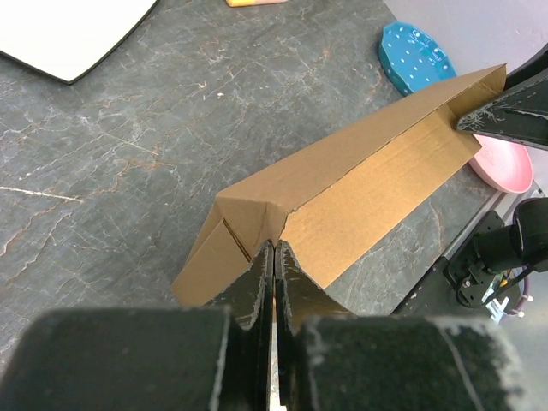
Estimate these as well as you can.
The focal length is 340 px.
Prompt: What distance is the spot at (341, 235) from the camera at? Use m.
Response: Around 0.204 metres

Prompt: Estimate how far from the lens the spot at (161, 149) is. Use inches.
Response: Around 14.3 inches

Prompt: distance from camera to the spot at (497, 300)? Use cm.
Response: Around 51.5 centimetres

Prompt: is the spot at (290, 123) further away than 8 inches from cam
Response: Yes

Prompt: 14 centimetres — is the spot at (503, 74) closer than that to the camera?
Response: No

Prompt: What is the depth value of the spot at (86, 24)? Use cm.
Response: Around 36.0 centimetres

